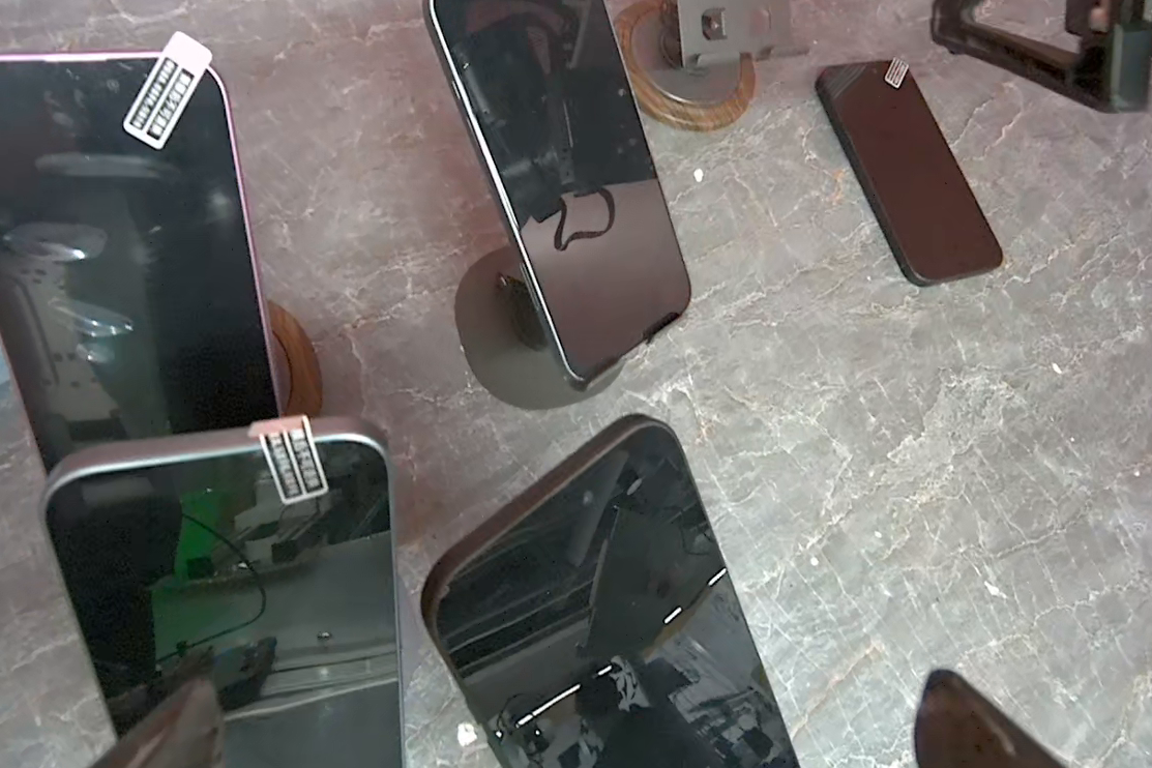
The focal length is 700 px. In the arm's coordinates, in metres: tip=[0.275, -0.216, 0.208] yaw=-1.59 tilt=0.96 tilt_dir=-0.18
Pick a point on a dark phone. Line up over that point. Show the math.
Dark phone: pixel (105, 224)
Going straight down, the gripper lands at: (493, 713)
Offset right in the picture ≈ -0.115 m
Offset up in the picture ≈ 0.118 m
Picture right, in the arm's axes = (cos(yaw), sin(yaw)) = (cos(-1.59), sin(-1.59)) = (-0.019, -1.000)
Picture up, in the arm's axes = (-sin(yaw), cos(yaw)) = (1.000, -0.019)
Move = offset right · picture right + offset up · picture up = -0.115 · (-0.019, -1.000) + 0.118 · (1.000, -0.019) = (0.120, 0.113) m
Goal = tip + move = (0.275, -0.216) + (0.120, 0.113) = (0.395, -0.103) m
Length of the move = √(0.120² + 0.113²) = 0.165 m
Lined up before moving (within 0.02 m)? 0.165 ≥ 0.02, so no
